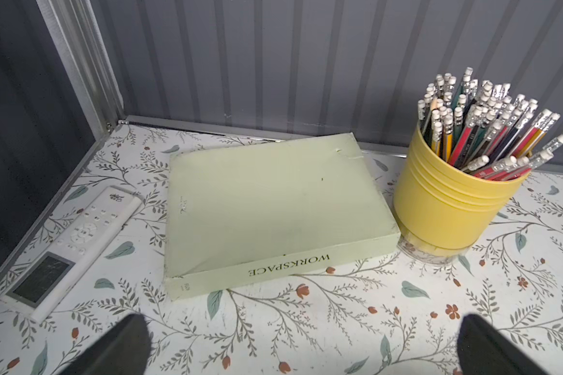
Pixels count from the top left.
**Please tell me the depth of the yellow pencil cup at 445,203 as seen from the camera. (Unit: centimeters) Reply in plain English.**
The yellow pencil cup at 445,203 is at a depth of 33.4 centimeters.

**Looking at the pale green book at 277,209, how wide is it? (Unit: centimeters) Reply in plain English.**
In reality, the pale green book at 277,209 is 17.3 centimeters wide.

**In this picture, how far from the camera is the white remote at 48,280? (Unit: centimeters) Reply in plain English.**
The camera is separated from the white remote at 48,280 by 34.4 centimeters.

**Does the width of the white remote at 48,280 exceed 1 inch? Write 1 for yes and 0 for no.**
1

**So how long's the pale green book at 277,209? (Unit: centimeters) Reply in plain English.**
The physical length of the pale green book at 277,209 comes to roughly 26.4 centimeters.

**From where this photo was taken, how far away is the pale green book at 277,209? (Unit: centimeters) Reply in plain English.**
From the lens, the pale green book at 277,209 is about 40.3 centimeters away.

